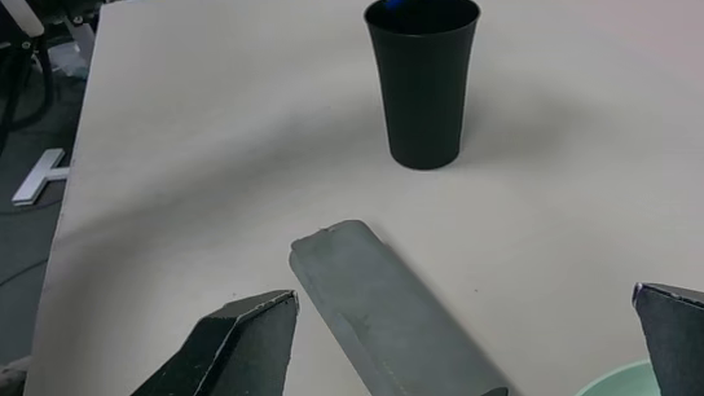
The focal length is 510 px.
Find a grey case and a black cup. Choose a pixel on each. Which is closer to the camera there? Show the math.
Grey case: at (432, 383), depth ≈ 24.5 cm
Black cup: at (427, 118), depth ≈ 37.2 cm
Depths: 24.5 < 37.2
Closer: grey case
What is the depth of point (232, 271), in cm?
33.4
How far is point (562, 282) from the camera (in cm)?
31.3
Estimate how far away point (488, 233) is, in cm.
34.7
